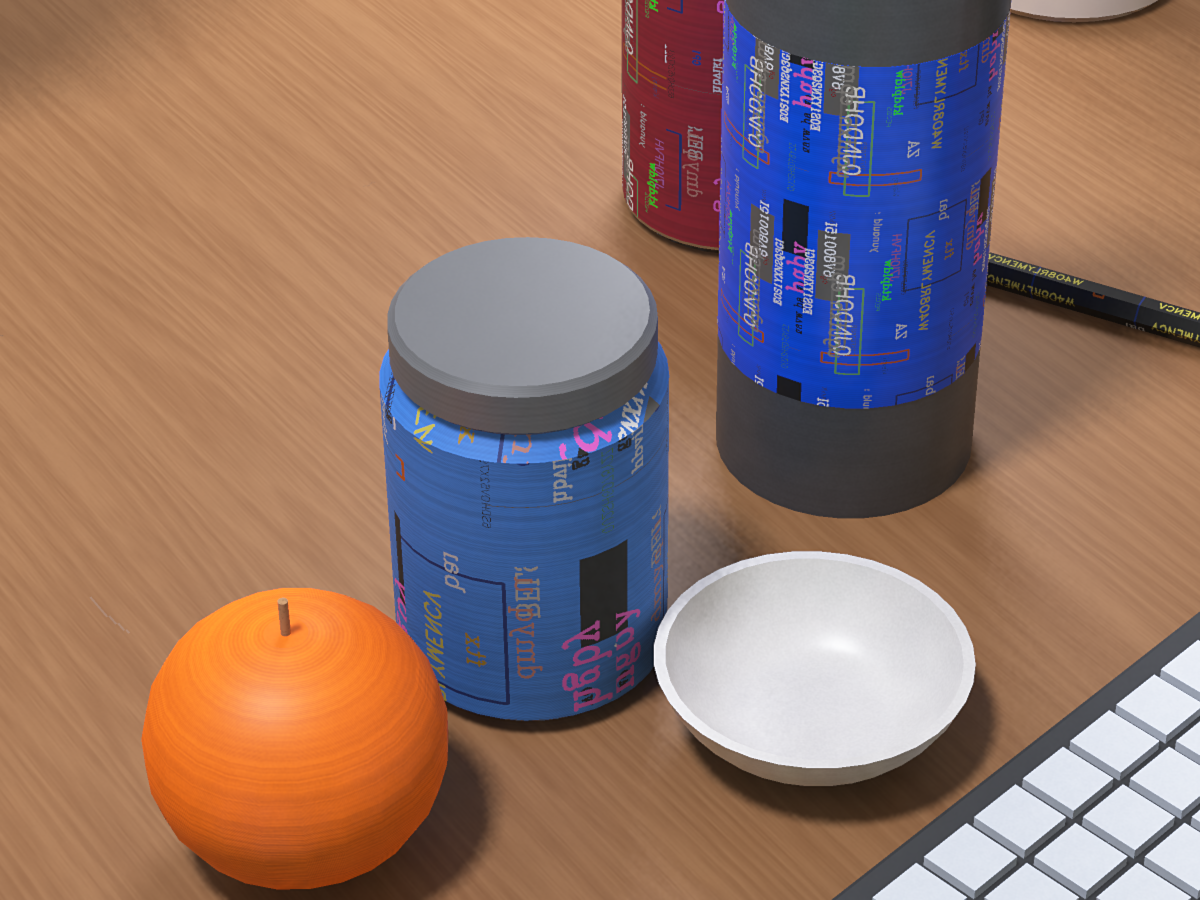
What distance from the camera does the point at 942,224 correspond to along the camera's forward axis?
792 mm

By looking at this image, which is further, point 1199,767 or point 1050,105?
point 1050,105

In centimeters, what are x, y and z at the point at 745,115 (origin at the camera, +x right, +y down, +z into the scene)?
(3.9, -8.9, 78.5)

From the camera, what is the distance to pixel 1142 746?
0.749 m

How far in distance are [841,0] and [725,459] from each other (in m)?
0.170

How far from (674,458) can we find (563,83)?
21.5 centimetres

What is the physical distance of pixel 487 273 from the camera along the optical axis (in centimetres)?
75.0

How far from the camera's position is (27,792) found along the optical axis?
2.506 feet

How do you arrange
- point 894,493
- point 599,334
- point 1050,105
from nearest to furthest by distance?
point 599,334
point 894,493
point 1050,105

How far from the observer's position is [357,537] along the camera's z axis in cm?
84.3

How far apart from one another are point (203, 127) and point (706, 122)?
196 millimetres

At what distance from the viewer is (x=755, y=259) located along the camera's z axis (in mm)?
808

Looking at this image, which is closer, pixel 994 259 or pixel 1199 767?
pixel 1199 767

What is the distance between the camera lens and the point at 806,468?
0.840 m

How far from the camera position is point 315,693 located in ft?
2.285

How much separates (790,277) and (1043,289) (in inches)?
5.91

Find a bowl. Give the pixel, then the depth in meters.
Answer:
(814,666), 0.793 meters

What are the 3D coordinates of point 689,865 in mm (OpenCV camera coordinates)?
(22, 104, 742)
